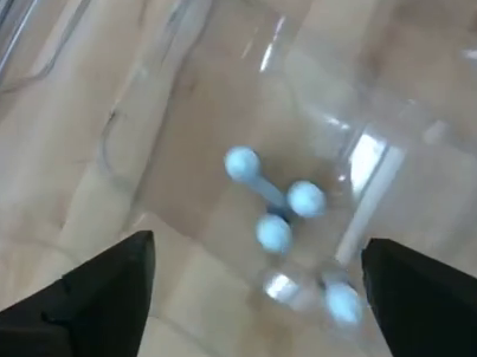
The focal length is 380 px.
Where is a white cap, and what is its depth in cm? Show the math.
Location: (274, 228)
Edges: (274, 215), (274, 252)
Span in pixels = 252 - 215 = 37 px
True span ≈ 2.0 cm
Depth = focal length × true span / span in pixels = 380 × 2.0 / 37 = 20.5 cm
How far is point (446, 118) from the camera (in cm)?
22.4
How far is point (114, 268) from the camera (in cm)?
7.9
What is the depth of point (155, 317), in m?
0.254
